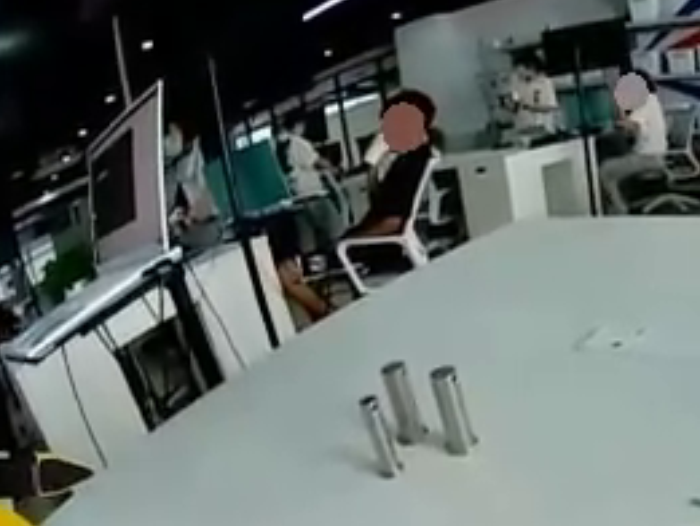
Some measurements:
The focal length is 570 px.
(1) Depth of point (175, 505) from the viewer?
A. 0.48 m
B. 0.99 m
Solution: A.
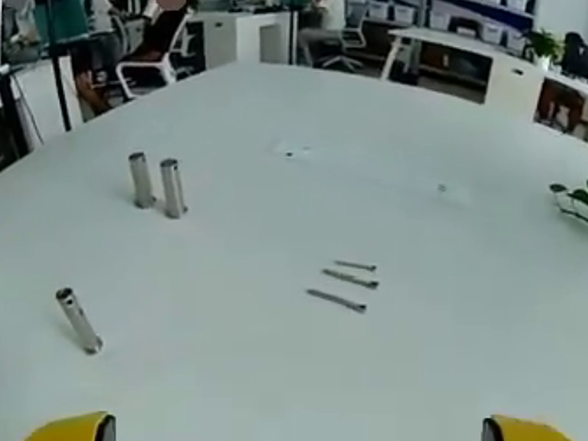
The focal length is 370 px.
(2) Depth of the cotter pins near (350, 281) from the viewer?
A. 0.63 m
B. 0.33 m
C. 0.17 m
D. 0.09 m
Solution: B.
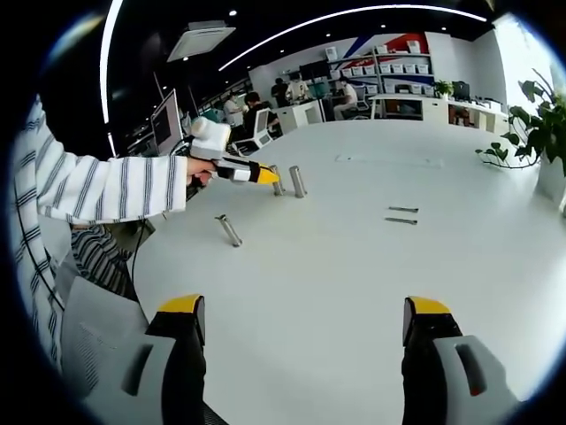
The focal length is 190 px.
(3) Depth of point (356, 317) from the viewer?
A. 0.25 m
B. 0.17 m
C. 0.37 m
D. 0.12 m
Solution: B.
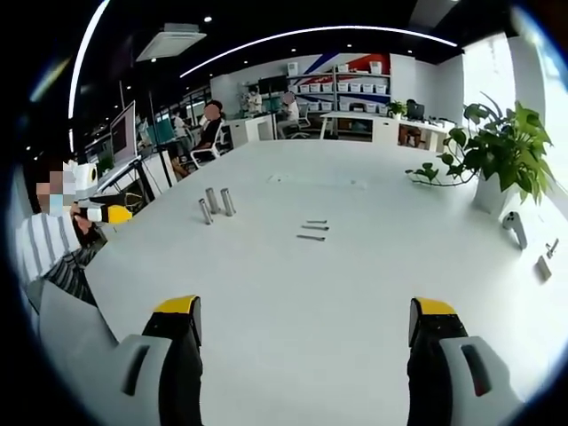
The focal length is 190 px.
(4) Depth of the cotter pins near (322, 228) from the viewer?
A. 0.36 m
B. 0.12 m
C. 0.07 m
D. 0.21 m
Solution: A.
